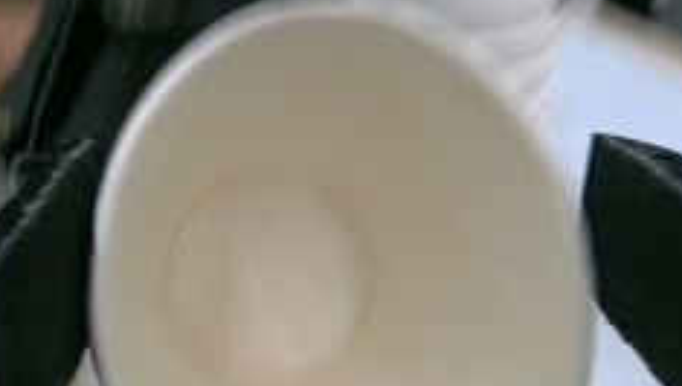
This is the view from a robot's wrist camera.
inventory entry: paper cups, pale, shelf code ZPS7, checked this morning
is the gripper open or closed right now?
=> it's open
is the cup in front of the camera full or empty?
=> looks empty
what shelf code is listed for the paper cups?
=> the shelf code listed is ZPS7.
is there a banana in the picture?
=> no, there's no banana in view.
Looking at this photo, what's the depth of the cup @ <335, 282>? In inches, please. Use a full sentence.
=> The distance from the camera to the cup @ <335, 282> is 5.1 in.
